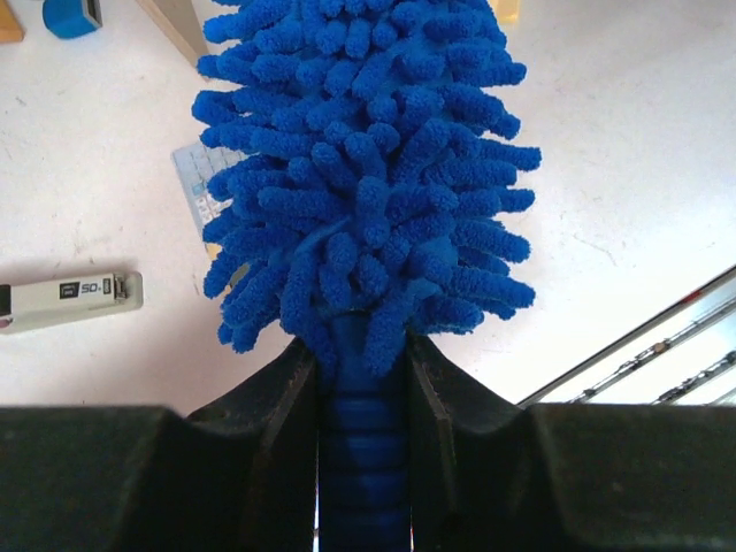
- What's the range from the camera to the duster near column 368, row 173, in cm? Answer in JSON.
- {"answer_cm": 11.6}
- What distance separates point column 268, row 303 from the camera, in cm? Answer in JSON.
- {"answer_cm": 12.1}
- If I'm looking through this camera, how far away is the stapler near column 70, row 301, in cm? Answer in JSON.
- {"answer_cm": 35.8}
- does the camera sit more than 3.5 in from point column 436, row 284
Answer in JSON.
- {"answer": true}
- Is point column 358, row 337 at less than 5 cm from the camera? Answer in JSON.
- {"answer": false}
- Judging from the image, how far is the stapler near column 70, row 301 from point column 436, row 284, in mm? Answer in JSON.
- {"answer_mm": 351}
